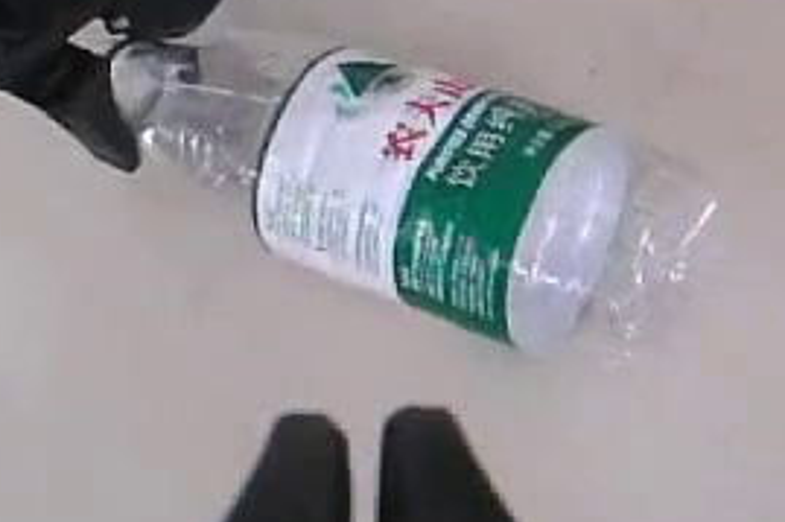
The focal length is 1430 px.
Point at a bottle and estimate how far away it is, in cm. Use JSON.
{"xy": [494, 211], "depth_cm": 37.5}
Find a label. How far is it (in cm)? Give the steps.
Pixel: (404, 176)
Edge pixels: (370, 289), (450, 76)
Size in pixels = sqrt((450 - 370)^2 + (289 - 76)^2) = 228 px
Real size: about 6.5 cm
Depth = focal length * real size / size in pixels = 1430 * 6.5 / 228 = 40.8 cm
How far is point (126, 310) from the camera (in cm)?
48.8
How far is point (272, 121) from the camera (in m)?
0.421
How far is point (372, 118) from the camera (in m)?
0.404
